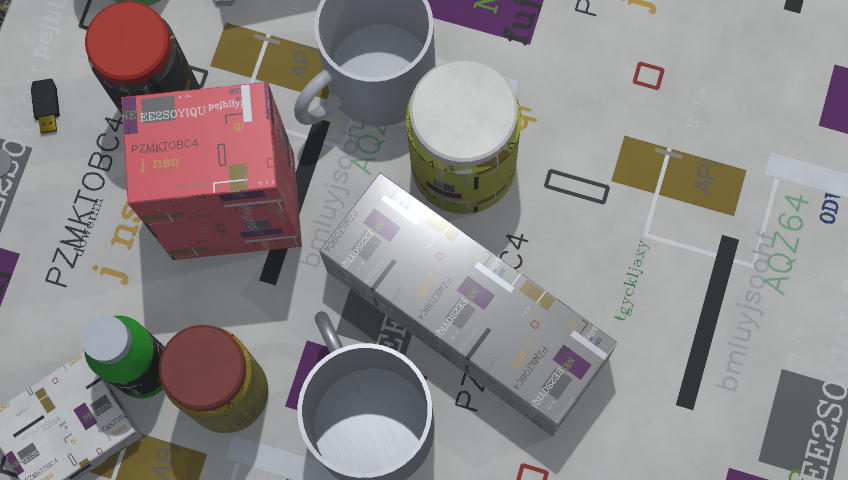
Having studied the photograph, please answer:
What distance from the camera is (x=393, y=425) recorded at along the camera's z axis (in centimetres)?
112.9

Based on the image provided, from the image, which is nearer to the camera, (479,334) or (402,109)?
(479,334)

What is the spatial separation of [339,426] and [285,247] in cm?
13.8

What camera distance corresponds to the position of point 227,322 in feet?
3.786

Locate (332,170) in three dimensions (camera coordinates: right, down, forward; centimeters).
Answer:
(-6.8, -5.2, 117.9)

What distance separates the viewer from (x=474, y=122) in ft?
3.434

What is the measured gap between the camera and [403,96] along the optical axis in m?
1.134

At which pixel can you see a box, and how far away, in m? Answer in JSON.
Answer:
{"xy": [211, 170], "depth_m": 1.011}

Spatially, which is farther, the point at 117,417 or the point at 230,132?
the point at 117,417

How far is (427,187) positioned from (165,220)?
0.191m

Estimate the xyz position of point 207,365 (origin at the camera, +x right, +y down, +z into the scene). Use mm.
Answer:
(-140, 81, 1026)

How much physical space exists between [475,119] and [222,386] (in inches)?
9.49

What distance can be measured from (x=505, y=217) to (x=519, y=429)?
0.157m

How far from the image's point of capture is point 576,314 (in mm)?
1079

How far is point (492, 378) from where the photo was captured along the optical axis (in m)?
1.075

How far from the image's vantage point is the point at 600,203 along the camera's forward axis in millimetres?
1168

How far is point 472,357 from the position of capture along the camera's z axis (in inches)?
42.27

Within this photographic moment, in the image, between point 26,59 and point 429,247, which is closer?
point 429,247
